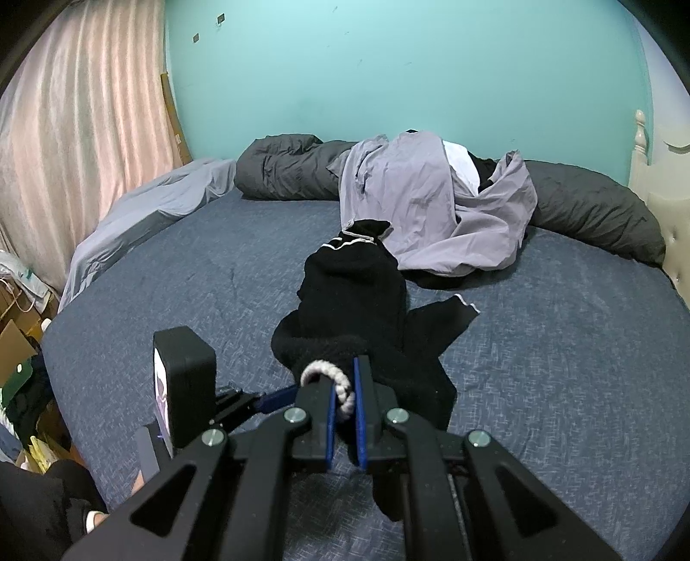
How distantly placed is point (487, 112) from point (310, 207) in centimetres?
84.3

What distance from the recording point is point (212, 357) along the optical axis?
4.73 inches

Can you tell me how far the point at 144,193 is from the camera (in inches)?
43.06

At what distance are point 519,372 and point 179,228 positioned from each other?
1192 millimetres

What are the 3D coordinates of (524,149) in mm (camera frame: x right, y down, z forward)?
(749, -618, 784)

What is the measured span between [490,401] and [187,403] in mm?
360

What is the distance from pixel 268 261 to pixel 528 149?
110.0 centimetres

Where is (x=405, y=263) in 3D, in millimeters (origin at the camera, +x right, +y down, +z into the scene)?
(123, -70, 523)

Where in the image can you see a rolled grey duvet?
[595,211]

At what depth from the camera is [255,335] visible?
17.91 inches

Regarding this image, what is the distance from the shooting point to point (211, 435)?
0.067 metres

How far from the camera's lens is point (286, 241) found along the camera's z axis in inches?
28.30

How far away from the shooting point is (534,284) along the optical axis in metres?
0.482

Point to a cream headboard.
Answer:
[642,142]

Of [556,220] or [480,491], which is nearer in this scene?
[480,491]

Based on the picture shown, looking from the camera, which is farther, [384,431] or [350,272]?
[350,272]

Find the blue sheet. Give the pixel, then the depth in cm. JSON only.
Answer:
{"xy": [560, 366], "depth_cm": 32.0}

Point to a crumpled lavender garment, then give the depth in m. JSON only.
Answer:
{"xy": [431, 202], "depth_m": 0.596}

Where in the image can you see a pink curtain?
(77, 129)

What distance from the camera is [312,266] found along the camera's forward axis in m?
0.525

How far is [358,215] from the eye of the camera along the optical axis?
69.1 cm

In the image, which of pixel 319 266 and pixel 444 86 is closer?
pixel 319 266

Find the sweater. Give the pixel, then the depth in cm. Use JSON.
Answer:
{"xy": [353, 284], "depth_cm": 48.5}
